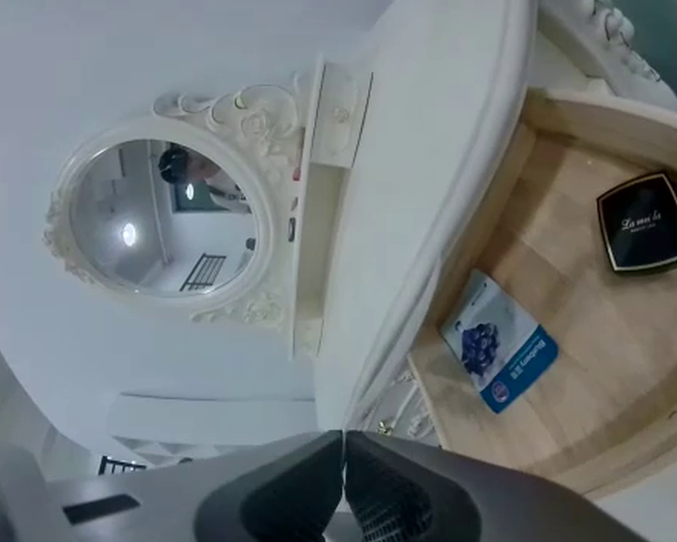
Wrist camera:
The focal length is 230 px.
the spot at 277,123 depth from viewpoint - 452 mm.
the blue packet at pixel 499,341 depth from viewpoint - 221 mm.
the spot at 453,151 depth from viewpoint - 143 mm.
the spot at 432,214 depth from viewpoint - 166 mm.
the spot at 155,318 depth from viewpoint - 661 mm.
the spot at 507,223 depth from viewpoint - 234 mm.
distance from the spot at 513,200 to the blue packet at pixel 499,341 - 163 mm.
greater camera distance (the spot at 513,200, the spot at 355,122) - The spot at 355,122.
